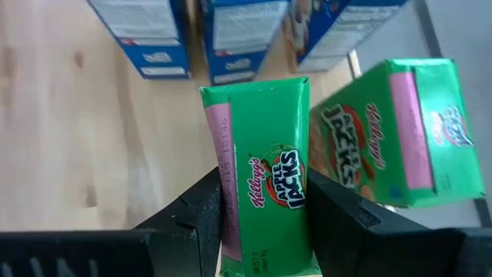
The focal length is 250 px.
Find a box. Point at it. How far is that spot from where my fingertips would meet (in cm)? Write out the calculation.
Where the fingertips would meet: at (269, 179), depth ≈ 10.9 cm
Box: at (392, 146), depth ≈ 12.2 cm
Forward = object depth − fingertip depth = 12.2 − 10.9 = 1.3 cm
Right of the fingertips ≈ 6.2 cm
Down from the fingertips ≈ -1.4 cm
Distance = √(forward² + right² + down²) = √(1.3² + 6.2² + (-1.4)²) = 6.5 cm
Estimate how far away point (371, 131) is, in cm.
13.5
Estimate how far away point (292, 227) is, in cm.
8.3
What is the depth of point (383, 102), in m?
0.126
